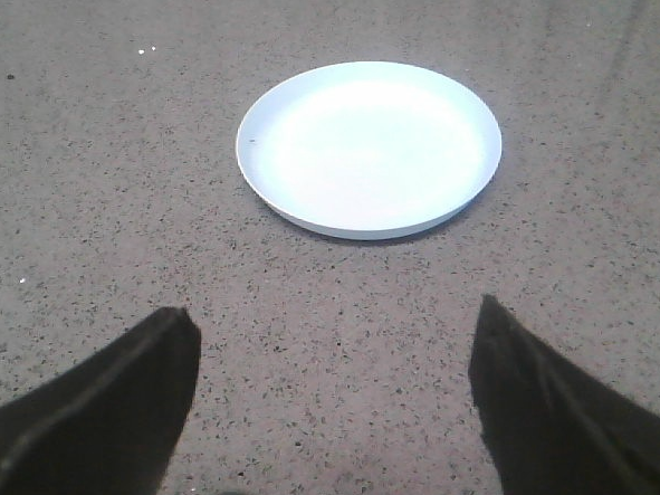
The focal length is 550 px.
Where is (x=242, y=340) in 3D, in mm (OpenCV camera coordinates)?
(-47, 50, 302)

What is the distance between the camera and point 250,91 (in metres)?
0.46

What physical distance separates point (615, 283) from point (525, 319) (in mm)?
60

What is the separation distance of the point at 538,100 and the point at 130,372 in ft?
1.38

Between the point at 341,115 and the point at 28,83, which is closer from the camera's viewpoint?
the point at 341,115

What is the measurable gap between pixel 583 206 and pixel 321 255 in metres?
0.17

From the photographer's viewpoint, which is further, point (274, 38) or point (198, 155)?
point (274, 38)

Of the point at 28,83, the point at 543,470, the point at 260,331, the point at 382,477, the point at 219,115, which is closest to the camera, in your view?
the point at 543,470

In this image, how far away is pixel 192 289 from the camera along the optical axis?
0.33 m

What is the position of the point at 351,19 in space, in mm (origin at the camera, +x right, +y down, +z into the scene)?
(21, -227, 539)

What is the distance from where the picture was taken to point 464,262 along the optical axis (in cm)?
33.0

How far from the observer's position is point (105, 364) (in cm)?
8.7

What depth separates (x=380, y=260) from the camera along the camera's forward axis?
0.33 m

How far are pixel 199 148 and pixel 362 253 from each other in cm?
16.2

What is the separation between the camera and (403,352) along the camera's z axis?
29.2 centimetres

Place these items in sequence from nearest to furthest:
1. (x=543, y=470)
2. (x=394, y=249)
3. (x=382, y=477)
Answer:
(x=543, y=470) < (x=382, y=477) < (x=394, y=249)

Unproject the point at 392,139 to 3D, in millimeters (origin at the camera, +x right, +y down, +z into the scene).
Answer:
(47, -82, 409)

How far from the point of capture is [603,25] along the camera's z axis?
1.653 ft

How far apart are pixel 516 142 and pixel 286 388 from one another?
9.76 inches

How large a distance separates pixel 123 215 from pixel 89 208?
1.02 inches

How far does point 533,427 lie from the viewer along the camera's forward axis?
0.09m

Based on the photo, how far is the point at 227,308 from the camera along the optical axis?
316 mm
